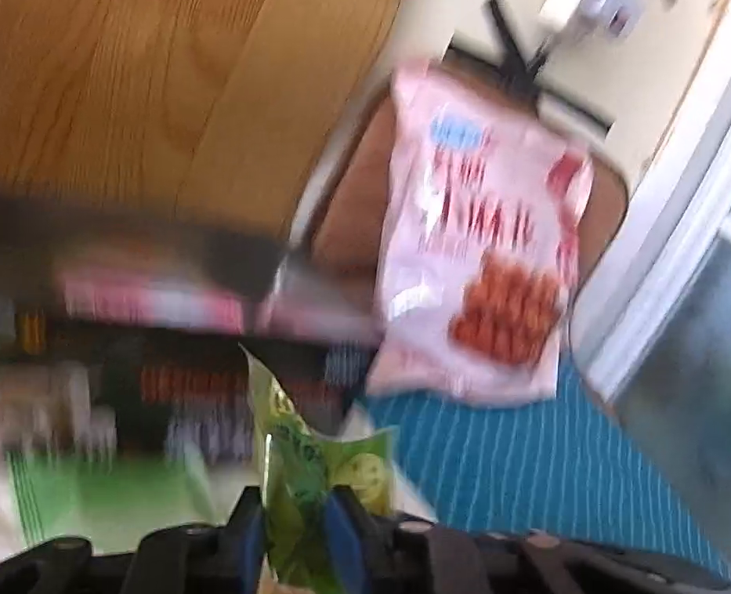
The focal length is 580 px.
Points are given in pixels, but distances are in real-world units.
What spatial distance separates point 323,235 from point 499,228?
0.451ft

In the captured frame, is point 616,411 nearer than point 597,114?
No

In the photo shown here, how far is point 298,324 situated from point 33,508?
13.7 cm

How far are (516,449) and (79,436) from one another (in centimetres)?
29.9

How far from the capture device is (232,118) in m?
0.37

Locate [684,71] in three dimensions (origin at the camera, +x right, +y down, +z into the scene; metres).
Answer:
(0.377, -0.272, 0.577)

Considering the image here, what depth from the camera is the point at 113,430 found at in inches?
8.81

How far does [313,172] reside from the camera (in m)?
0.44

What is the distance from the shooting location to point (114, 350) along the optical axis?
0.680 feet

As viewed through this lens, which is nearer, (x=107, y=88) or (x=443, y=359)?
(x=107, y=88)

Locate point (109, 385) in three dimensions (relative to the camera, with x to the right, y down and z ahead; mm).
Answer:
(-101, 34, 213)

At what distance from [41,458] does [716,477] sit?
634 millimetres

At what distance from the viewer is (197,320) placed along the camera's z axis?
22.3cm

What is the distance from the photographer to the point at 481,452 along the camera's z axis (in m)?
0.38

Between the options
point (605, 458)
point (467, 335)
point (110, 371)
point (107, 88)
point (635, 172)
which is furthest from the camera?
point (635, 172)

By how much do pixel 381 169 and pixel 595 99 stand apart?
0.866ft

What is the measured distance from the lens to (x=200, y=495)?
23.3 centimetres

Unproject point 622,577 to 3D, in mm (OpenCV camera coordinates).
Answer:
(43, 44, 81)

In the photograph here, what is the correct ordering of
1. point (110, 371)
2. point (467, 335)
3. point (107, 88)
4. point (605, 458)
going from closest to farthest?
1. point (110, 371)
2. point (107, 88)
3. point (467, 335)
4. point (605, 458)

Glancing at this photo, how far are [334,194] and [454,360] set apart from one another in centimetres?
15.5

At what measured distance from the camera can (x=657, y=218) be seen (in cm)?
62.1

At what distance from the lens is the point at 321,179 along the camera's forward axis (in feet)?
1.46

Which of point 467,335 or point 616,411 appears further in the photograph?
point 616,411
